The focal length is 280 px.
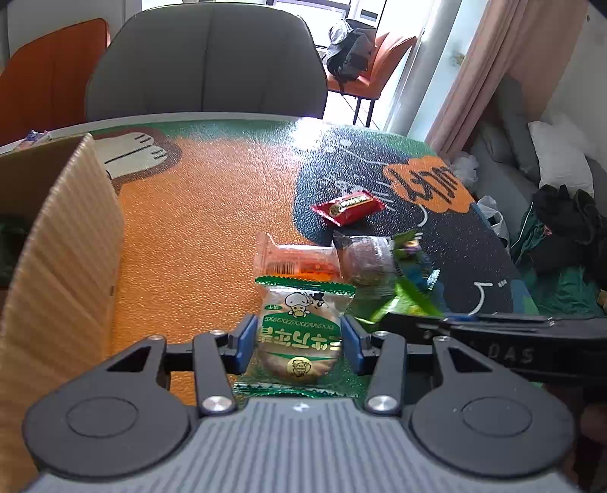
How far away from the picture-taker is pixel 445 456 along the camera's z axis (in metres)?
0.039

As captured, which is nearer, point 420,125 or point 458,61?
point 458,61

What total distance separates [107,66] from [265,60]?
12.24 inches

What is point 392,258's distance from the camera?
0.211 metres

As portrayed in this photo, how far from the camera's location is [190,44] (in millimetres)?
411

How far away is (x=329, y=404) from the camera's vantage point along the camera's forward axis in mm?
60

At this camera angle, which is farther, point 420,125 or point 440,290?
point 420,125

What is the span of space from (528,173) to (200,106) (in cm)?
182.0

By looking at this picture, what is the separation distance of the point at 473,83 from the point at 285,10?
4.525 feet

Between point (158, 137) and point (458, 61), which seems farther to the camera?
point (458, 61)

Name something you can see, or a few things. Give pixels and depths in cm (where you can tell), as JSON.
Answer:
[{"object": "orange jelly cup", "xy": [296, 261], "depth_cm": 19.8}, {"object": "red candy bar", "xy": [347, 206], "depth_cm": 24.8}, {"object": "orange chair", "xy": [49, 76]}, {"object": "open cardboard box", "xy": [64, 258], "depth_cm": 9.5}, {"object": "table", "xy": [205, 197], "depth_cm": 24.7}, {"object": "grey chair", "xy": [205, 64], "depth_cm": 44.7}]

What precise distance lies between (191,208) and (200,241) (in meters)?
0.040

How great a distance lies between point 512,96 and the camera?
1247mm

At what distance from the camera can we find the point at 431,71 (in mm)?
1303

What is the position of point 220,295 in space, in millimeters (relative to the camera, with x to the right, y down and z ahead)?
(-57, 29, 192)

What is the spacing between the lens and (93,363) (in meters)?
0.108

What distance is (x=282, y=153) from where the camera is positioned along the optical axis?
0.315 m

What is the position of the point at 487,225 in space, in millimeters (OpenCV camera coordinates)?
(252, -39, 322)
